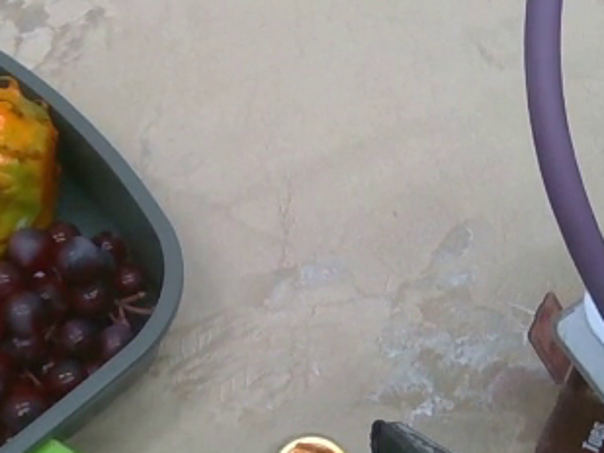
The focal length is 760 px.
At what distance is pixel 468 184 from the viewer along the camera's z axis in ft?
1.493

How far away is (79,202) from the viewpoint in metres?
0.425

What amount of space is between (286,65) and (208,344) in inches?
7.96

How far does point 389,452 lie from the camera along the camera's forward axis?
0.135m

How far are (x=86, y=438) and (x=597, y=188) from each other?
0.311 metres

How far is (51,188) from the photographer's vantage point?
387 mm

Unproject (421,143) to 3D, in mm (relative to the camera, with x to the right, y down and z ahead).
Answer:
(68, -48, 471)

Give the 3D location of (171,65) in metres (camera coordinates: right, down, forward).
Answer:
(-0.087, -0.105, 0.505)

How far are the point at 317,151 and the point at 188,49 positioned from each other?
0.120 metres

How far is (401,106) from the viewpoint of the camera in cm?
48.7

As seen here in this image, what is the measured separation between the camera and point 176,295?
1.111 ft

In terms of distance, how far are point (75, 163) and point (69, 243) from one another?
85mm

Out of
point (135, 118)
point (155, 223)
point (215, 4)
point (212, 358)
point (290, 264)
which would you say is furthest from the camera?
point (215, 4)

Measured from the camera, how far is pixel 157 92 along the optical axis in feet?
1.614

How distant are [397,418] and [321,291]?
7.9 cm

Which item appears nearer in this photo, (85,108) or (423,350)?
(423,350)

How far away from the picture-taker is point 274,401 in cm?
37.7

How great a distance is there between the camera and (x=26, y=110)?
368 millimetres

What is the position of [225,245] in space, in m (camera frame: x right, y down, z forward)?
(-0.043, 0.011, 0.429)

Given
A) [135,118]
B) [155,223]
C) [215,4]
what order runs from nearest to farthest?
[155,223], [135,118], [215,4]

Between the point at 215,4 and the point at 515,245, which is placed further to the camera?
the point at 215,4

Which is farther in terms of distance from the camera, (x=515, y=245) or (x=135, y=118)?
(x=135, y=118)
